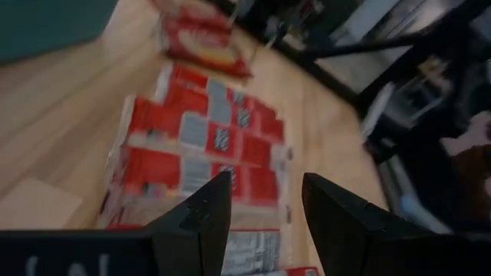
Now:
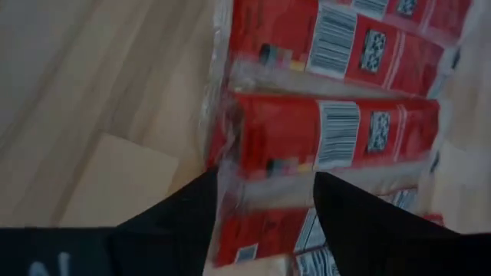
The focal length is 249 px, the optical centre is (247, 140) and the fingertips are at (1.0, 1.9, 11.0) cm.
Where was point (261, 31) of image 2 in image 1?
[149, 120]
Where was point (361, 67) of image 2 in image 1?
[215, 147]
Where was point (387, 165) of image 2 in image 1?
[244, 205]
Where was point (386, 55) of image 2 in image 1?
[231, 142]
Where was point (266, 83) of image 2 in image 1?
[151, 147]
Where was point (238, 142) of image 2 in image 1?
[124, 173]
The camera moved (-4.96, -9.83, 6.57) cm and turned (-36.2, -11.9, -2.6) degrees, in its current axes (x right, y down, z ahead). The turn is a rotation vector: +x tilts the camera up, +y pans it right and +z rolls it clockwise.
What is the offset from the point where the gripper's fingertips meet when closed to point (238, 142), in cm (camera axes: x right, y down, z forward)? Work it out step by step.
In image 1: (124, 173)
Lens distortion: small
With the camera's turn undone = (124, 173) rotated by (36.2, 11.9, 2.6) degrees = (175, 2)
Parallax in y = 2 − 142 = -140 px
Pixels from centre = 2 − 140 = -138 px
Depth = (focal length × move down − pixels from centre × move ahead) / parallax = (249 × (-9.83) − (-138) × 6.57) / (-140) = (-2447.67 − (-906.66)) / (-140) = -1541.01 / (-140) = 11.0 cm
Right of the camera = (x − centre x) × depth / focal length = (238 − 247) × 11.0 / 249 = -0.4 cm
Down from the camera = (y − centre y) × depth / focal length = (142 − 140) × 11.0 / 249 = 0.1 cm
Offset = (right, down, depth) − fingertips = (-0.4, 0.1, 11.0) − (1.0, 1.9, 11.0) = (-1.4, -1.8, 0.0) cm
Between the fingers? maybe
